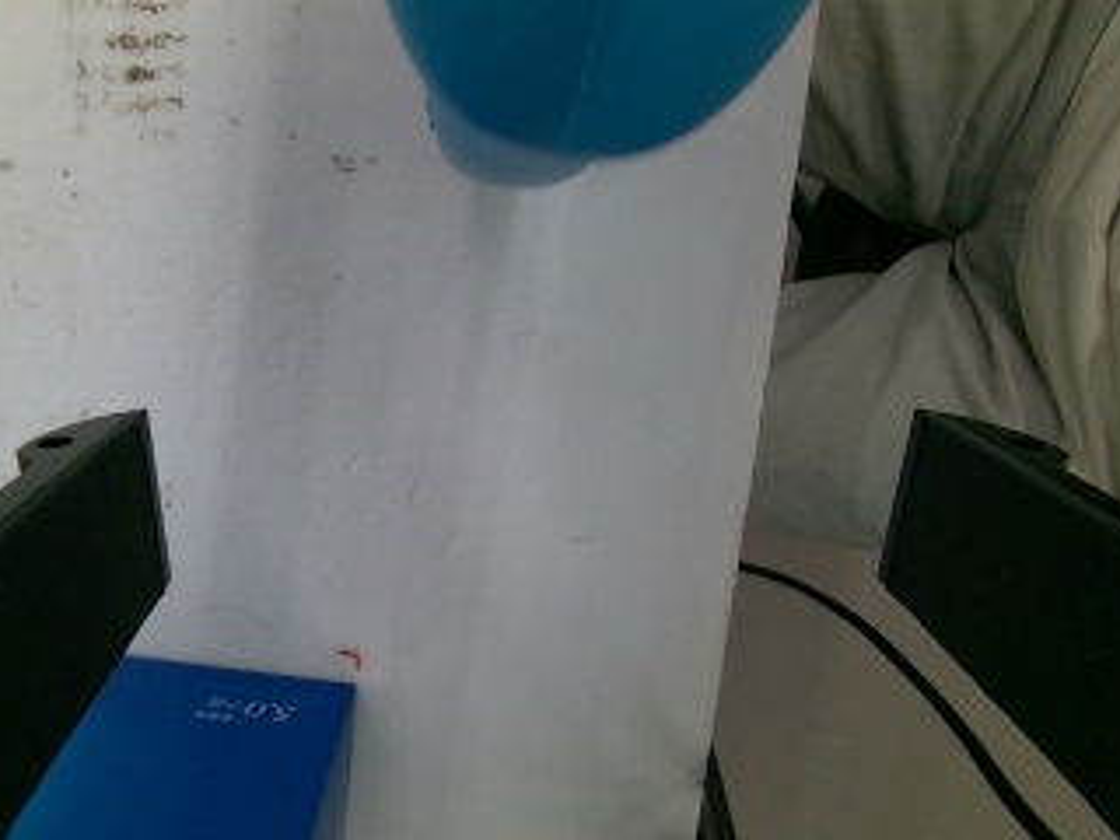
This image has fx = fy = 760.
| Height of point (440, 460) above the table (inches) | 0.0 |
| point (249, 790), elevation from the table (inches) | 2.8 |
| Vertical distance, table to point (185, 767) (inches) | 2.5 |
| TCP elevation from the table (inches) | 6.8 |
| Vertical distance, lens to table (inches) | 11.2 |
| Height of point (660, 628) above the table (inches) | 0.0 |
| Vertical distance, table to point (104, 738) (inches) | 2.1 |
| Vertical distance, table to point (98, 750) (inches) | 2.3 |
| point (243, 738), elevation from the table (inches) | 1.8 |
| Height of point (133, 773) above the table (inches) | 2.7 |
